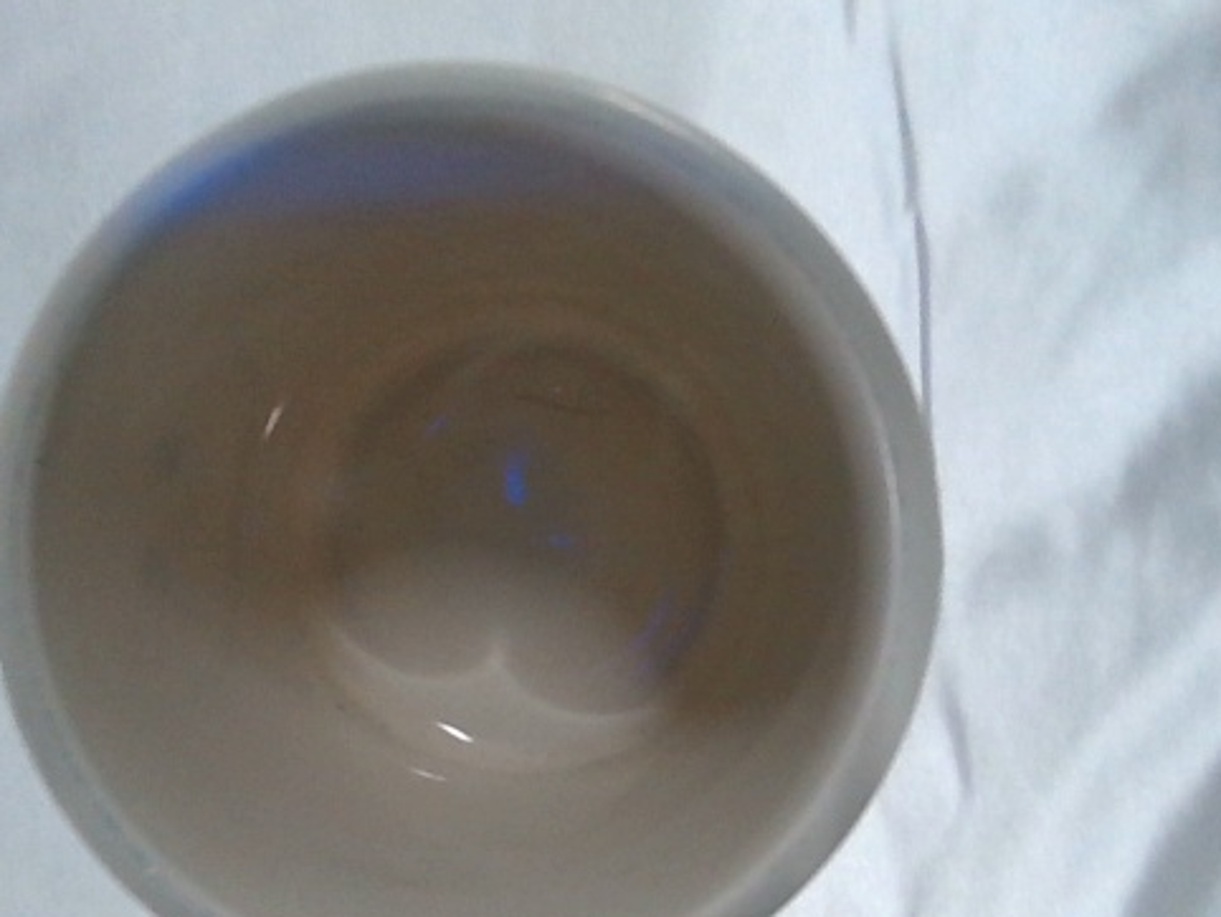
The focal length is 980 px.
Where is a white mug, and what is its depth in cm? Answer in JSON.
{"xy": [467, 535], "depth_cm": 18.0}
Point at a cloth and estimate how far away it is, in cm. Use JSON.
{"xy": [1108, 903], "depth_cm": 25.3}
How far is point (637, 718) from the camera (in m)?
0.180
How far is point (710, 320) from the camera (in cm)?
13.6
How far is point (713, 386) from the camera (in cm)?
16.0
